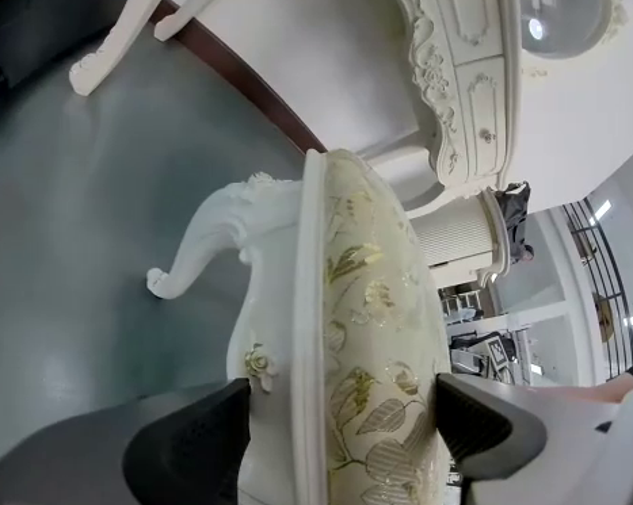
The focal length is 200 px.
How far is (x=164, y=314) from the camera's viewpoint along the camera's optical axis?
0.34m

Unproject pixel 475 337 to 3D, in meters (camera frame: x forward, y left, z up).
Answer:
(1.974, -2.002, -1.049)

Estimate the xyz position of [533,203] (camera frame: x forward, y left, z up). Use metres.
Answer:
(1.170, -1.794, 0.500)

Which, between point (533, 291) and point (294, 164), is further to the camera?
point (533, 291)

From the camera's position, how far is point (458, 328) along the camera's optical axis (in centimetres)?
251.0

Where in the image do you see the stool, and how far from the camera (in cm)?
(365, 347), 6.6 cm

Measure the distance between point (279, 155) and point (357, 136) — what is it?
376 millimetres

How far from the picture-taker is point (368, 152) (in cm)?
95.9

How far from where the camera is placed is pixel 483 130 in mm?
392

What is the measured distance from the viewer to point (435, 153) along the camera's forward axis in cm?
49.9

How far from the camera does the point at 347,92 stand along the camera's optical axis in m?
0.73

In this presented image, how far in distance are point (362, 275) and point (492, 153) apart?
662mm

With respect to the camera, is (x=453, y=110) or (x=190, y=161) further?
(x=190, y=161)

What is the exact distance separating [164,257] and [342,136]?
2.886 ft

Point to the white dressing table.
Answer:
[457, 49]

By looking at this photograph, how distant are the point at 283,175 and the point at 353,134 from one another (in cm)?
39.3

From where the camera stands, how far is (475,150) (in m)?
0.45

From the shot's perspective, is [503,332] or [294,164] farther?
[503,332]

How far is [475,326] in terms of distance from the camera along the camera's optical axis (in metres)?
2.43
